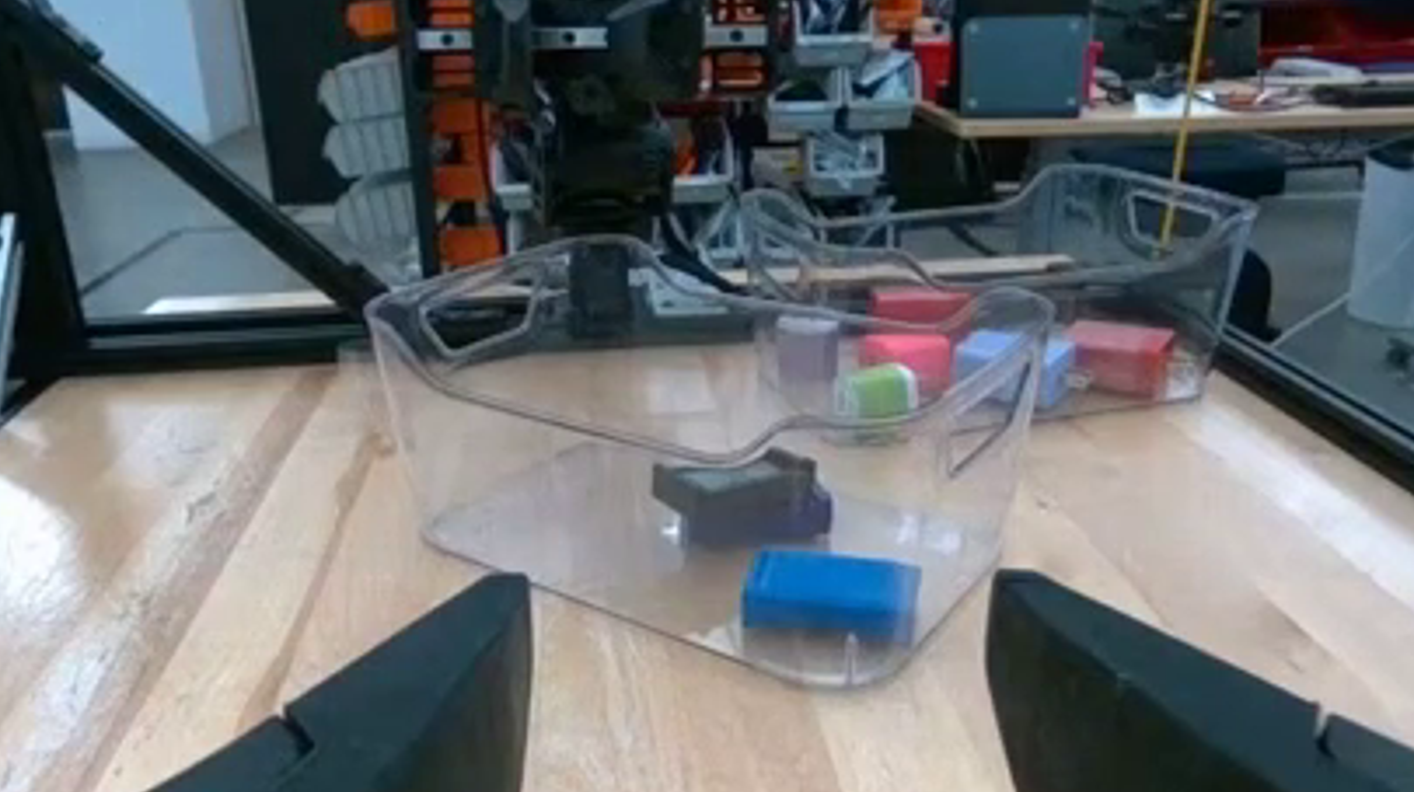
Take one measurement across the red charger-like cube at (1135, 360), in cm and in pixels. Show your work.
Physical size ≈ 5.1 cm
Endpoints: (1077, 351), (1167, 365)
Size in the image = √((1167 - 1077)² + (365 - 351)²) = 91 px
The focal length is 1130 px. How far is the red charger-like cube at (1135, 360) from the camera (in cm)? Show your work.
Distance = focal length × physical size / size in the image = 1130 × 5.1 / 91 = 63.3 cm
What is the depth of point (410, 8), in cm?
246.6
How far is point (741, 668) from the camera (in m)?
0.402
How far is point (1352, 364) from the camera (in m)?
3.028
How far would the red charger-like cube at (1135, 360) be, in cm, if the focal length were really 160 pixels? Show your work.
Distance = focal length × physical size / size in the image = 160 × 5.1 / 91 = 9.0 cm
